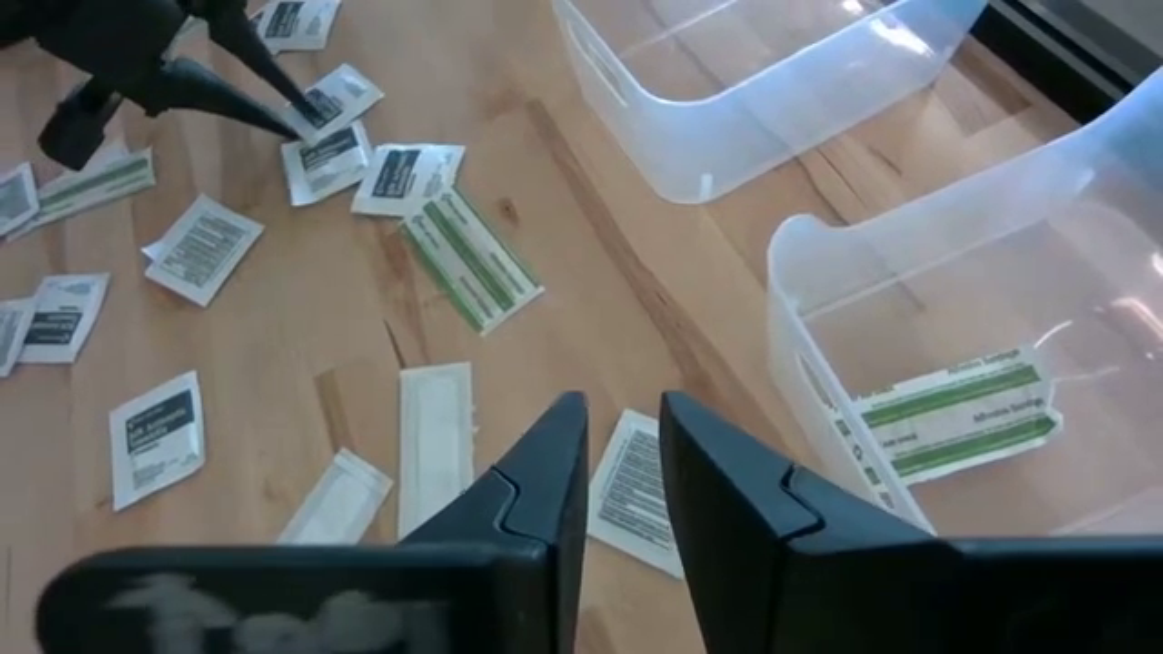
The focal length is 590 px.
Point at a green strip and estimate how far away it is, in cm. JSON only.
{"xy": [891, 415], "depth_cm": 24.3}
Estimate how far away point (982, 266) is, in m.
0.269
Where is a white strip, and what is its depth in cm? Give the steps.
Location: (433, 387)
Opposite edges: (401, 450), (472, 451)
Size in pixels = sqrt((472 - 401)^2 + (451 - 450)^2) = 71 px
Physical size ≈ 3.4 cm
Distance from the camera = focal length * physical size / size in pixels = 590 * 3.4 / 71 = 28.3 cm
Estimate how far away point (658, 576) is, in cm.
23.6
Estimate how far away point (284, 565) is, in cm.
3.3
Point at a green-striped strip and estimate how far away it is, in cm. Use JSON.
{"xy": [449, 229], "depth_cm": 32.5}
